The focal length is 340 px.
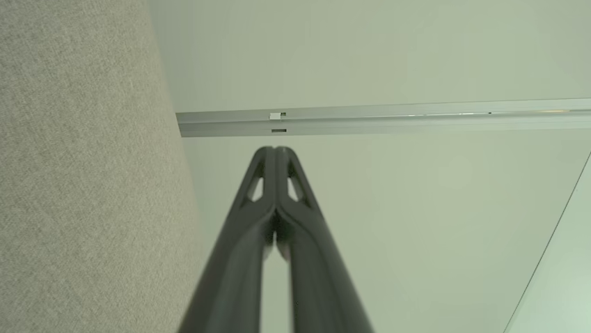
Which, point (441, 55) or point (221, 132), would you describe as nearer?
point (441, 55)

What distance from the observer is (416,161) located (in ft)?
2.75

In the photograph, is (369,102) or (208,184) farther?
(208,184)

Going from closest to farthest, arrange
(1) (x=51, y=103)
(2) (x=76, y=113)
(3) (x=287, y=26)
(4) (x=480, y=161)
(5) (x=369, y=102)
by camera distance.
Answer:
1. (1) (x=51, y=103)
2. (2) (x=76, y=113)
3. (3) (x=287, y=26)
4. (5) (x=369, y=102)
5. (4) (x=480, y=161)

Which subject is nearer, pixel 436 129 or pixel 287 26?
pixel 287 26

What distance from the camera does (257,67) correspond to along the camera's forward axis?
68.6 cm

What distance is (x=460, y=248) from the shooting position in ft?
3.33

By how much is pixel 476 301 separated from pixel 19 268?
128.5 cm

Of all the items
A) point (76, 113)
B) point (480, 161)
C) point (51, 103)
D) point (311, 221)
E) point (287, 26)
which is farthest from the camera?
point (480, 161)

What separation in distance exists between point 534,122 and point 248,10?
2.151 feet

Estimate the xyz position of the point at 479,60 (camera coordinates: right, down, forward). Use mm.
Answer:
(363, -210, 685)

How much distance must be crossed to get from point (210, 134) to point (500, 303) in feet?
3.49

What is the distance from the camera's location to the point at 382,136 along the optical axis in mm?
796

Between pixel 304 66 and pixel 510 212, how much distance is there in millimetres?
676

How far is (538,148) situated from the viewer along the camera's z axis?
2.677 feet

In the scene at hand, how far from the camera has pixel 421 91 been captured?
0.72m

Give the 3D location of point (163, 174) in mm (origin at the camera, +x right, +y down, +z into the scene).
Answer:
(-143, 9, 358)

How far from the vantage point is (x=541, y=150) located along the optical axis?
0.82 meters

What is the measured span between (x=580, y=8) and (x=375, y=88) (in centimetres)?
38.6

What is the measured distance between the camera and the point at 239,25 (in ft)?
2.08

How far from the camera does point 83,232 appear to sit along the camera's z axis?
8.53 inches

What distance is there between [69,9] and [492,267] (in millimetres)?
1193

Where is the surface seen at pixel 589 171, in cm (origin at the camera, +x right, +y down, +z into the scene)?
(70.7, 1.0, 86.7)
